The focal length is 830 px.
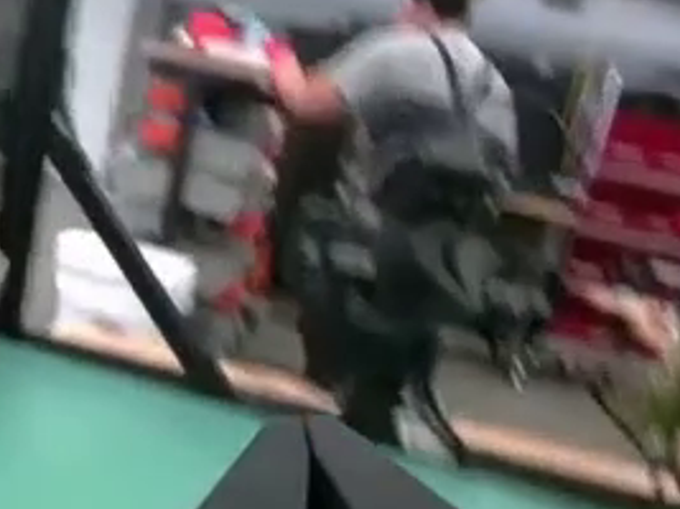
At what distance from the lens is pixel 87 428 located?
63.8 cm

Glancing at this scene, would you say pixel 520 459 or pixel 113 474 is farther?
pixel 520 459

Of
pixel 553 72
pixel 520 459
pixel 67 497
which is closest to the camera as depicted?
pixel 67 497

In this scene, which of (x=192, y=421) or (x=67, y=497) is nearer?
(x=67, y=497)

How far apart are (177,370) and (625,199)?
3.865 meters

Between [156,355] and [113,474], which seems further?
[156,355]

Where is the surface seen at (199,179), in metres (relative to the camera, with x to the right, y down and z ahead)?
(-0.485, -0.254, 2.788)

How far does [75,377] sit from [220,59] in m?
2.064

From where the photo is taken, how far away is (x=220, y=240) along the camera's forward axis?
318.2 centimetres

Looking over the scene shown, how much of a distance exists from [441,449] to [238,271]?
242.8cm

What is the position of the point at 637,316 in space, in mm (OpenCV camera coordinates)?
(871, 192, 2607)

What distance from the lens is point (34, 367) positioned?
0.724 metres

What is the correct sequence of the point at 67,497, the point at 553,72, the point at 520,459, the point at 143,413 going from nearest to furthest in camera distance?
1. the point at 67,497
2. the point at 143,413
3. the point at 520,459
4. the point at 553,72

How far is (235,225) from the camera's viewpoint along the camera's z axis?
3.328 m

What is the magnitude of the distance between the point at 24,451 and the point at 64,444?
0.034m

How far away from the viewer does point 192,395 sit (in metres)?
0.759

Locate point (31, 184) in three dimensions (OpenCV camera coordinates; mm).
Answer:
(-279, -64, 718)

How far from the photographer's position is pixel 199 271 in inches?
111.98

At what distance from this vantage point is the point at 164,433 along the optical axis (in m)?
0.666

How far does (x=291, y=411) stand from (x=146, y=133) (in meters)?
2.121

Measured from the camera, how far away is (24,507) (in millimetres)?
506

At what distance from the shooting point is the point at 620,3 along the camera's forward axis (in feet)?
14.801

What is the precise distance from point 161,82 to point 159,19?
6.293ft
